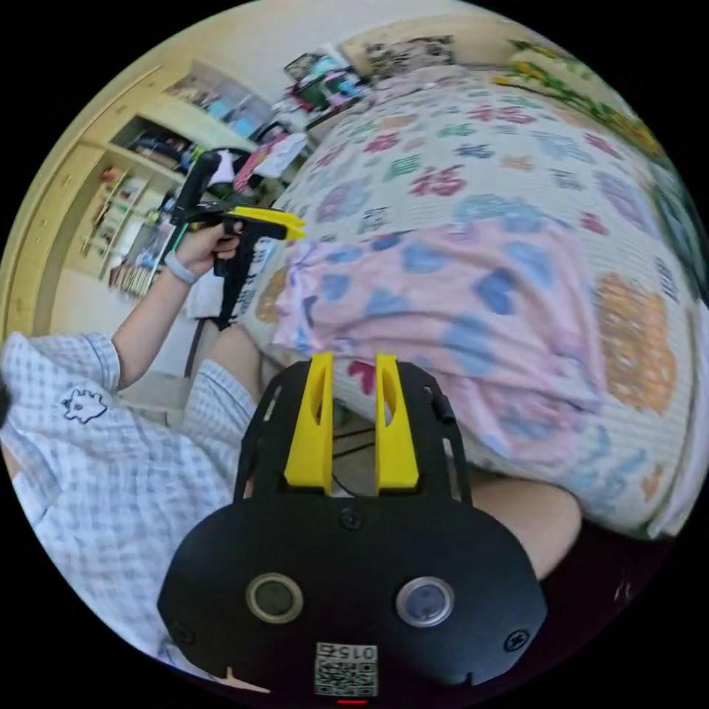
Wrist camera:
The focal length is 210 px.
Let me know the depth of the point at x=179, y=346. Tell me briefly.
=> The depth of the point at x=179, y=346 is 2315 millimeters.
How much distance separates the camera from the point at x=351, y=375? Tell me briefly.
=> Looking through the camera, the point at x=351, y=375 is about 358 millimeters away.
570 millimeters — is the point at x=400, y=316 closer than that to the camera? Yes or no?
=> Yes.
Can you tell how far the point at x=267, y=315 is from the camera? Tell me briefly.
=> The z-distance from the camera to the point at x=267, y=315 is 549 millimeters.
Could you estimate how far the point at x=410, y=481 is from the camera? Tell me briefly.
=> The depth of the point at x=410, y=481 is 58 millimeters.
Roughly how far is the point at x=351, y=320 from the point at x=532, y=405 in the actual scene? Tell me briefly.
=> A string stretched from the point at x=351, y=320 to the point at x=532, y=405 would measure 277 millimeters.
